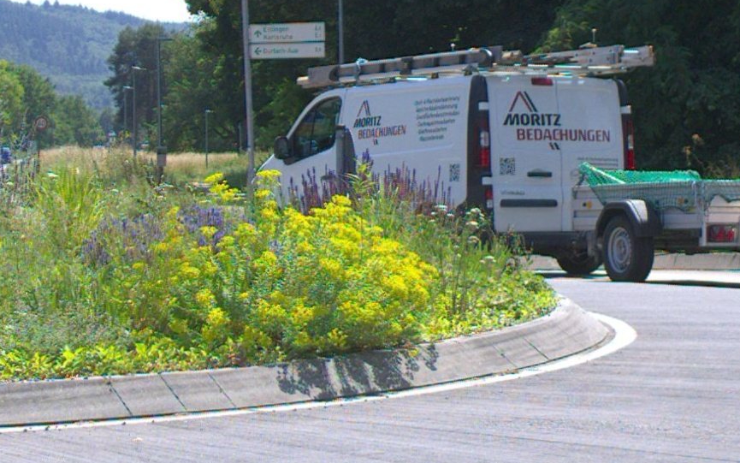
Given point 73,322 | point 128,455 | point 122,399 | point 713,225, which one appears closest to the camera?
point 128,455

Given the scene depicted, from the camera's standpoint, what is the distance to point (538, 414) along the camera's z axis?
13.2m

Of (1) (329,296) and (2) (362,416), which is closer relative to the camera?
(2) (362,416)

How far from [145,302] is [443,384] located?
1510 mm

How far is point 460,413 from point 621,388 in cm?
143

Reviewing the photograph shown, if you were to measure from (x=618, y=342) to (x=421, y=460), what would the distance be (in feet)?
17.4

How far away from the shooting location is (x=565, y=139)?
90.0 feet

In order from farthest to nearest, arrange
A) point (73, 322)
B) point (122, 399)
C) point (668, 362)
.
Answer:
point (668, 362)
point (73, 322)
point (122, 399)

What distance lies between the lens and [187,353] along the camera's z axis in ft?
45.0

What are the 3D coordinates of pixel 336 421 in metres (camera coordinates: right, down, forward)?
(-0.15, 0.84, 13.06)

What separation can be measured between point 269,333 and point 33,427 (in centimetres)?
179

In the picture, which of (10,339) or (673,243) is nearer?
(10,339)

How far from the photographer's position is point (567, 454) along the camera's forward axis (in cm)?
1176

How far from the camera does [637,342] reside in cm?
1708

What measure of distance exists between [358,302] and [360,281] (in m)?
0.27

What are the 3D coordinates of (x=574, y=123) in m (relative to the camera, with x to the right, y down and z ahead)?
(1.91, -1.00, 27.45)

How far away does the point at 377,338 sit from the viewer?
1420 cm

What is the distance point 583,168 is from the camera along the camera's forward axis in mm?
27488

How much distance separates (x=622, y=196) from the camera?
1031 inches

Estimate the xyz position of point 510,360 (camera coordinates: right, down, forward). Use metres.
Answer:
(0.71, 0.65, 15.02)

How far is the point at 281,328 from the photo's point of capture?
13862mm

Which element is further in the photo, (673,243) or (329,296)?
(673,243)

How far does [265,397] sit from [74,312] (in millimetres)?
1163
